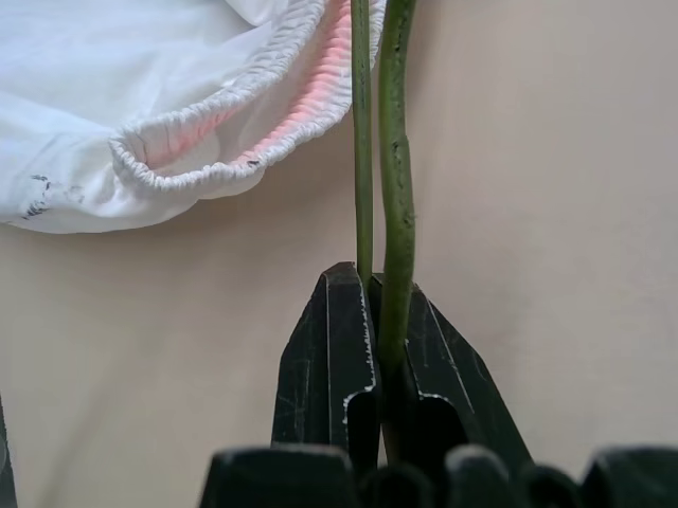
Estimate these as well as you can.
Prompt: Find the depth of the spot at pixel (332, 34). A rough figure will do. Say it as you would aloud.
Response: One hundred thirty-two millimetres

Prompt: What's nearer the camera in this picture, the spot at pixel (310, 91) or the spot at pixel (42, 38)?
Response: The spot at pixel (310, 91)

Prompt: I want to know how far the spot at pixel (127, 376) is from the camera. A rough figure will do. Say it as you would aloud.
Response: One hundred forty-seven millimetres

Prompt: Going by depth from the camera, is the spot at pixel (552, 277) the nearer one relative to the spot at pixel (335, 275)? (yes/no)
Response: No

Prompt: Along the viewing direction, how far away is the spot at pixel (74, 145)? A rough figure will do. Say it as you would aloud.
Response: One hundred thirty-eight millimetres

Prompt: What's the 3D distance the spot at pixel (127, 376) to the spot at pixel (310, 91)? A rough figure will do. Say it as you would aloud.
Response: One hundred sixteen millimetres

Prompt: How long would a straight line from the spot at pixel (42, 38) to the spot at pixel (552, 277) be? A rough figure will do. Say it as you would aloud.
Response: Two hundred twenty-four millimetres

